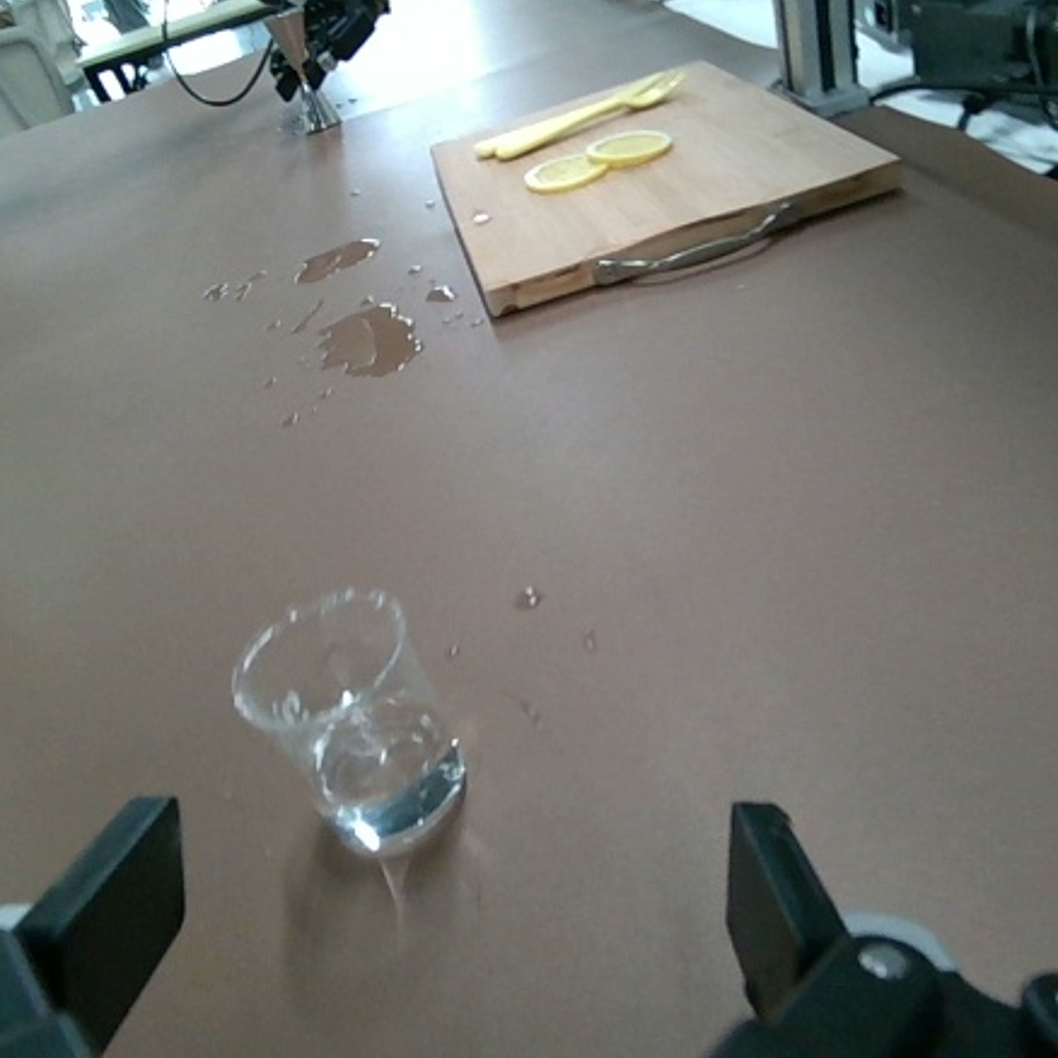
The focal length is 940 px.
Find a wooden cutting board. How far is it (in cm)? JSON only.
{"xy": [752, 153], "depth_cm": 57.0}
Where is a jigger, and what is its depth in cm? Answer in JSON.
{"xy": [286, 25], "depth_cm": 93.2}
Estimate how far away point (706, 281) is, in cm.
48.8
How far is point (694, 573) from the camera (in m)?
0.318
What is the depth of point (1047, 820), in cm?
22.0
